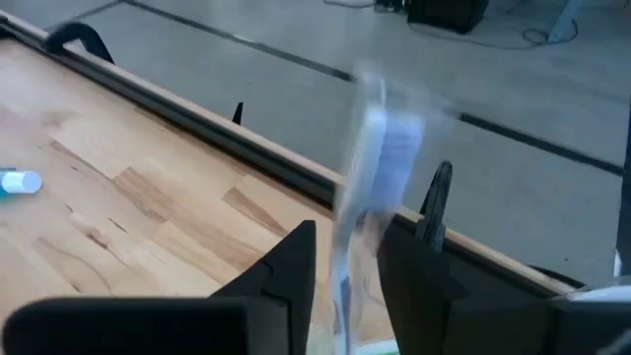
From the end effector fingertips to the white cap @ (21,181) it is 366 millimetres.
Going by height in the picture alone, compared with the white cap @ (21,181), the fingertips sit lower.
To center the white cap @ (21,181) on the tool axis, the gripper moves 303 millimetres to the left and 57 millimetres down.
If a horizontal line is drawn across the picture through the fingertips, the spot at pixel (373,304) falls below it.
